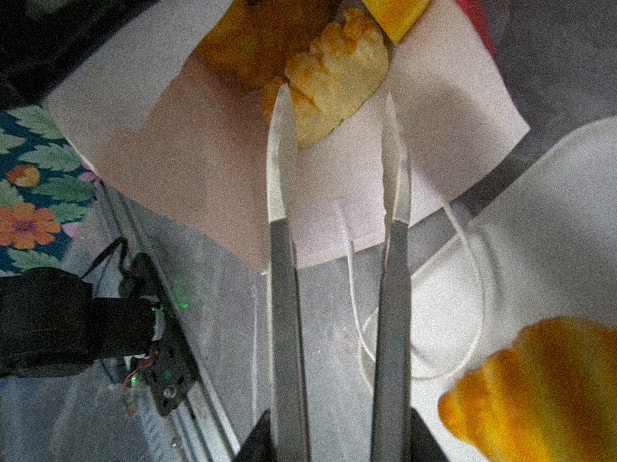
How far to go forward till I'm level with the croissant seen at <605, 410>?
Counting only the direction the gripper points, the croissant seen at <605, 410> is ahead of the jaw tips by 1.9 cm.

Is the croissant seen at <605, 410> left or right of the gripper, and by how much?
The arm's lateral step to align the jaws with the croissant seen at <605, 410> is 11.0 cm right.

